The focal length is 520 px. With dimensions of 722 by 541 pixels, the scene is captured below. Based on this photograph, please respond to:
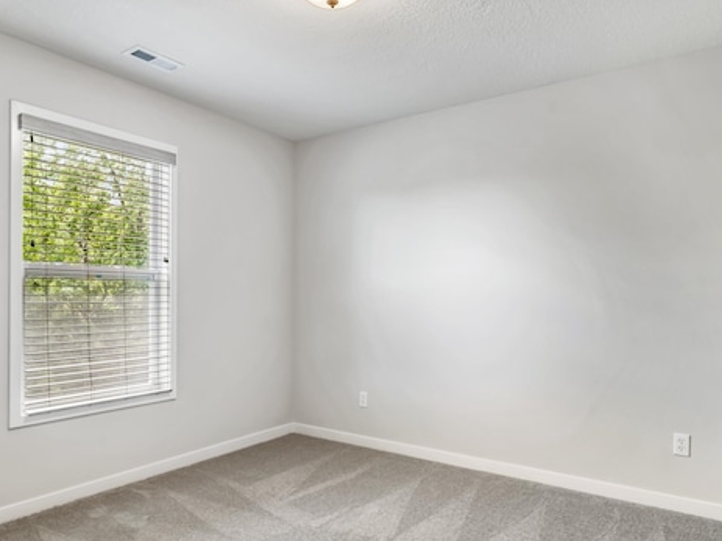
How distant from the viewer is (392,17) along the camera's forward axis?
8.35 feet

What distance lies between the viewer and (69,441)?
2.84 meters

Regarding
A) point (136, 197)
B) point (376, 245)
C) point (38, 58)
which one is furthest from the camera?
point (376, 245)

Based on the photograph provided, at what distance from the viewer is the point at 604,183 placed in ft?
10.3

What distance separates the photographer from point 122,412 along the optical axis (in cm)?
314

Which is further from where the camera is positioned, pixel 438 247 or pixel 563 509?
pixel 438 247

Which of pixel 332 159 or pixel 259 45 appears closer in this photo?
pixel 259 45

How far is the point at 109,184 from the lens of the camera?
314 cm

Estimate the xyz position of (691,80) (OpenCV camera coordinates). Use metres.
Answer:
(1.77, -1.02, 2.93)

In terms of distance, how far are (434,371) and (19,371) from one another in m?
2.54

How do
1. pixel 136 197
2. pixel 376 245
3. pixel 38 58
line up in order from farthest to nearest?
pixel 376 245 > pixel 136 197 > pixel 38 58

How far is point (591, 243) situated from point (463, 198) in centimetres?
88

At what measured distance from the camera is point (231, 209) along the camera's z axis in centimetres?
391

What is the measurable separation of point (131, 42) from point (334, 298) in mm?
2297

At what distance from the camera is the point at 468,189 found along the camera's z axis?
3.63 metres

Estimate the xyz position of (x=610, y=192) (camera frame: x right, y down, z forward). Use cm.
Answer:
(145, -45, 312)

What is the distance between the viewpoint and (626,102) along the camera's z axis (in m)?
3.11

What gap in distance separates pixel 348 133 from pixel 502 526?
3.00 metres

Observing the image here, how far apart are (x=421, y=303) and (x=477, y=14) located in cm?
192

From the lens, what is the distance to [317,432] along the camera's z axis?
4.26m

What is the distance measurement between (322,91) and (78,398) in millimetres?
2386

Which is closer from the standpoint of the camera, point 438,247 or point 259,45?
point 259,45

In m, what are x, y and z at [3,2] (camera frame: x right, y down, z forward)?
(-1.62, -1.22, 2.38)
